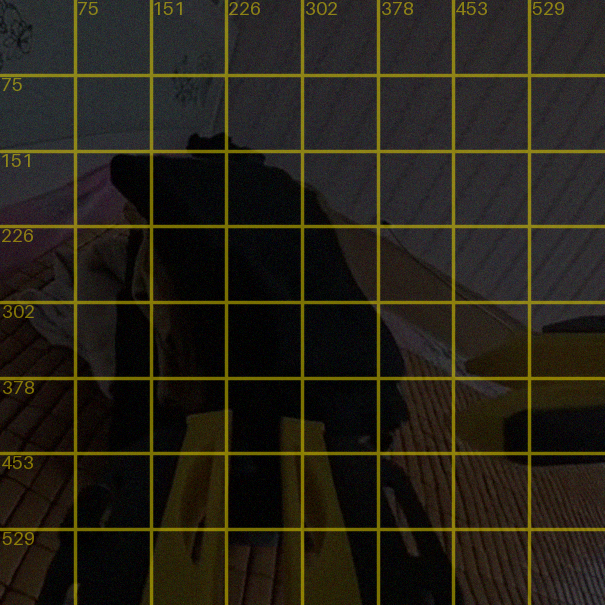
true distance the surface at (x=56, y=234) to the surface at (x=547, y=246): 215 centimeters.
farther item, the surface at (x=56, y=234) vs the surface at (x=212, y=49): The surface at (x=212, y=49).
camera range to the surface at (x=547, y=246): 204 centimeters.
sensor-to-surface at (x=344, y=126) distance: 194 centimeters.
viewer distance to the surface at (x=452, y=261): 213 centimeters.
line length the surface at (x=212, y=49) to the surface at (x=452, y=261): 143 centimeters.
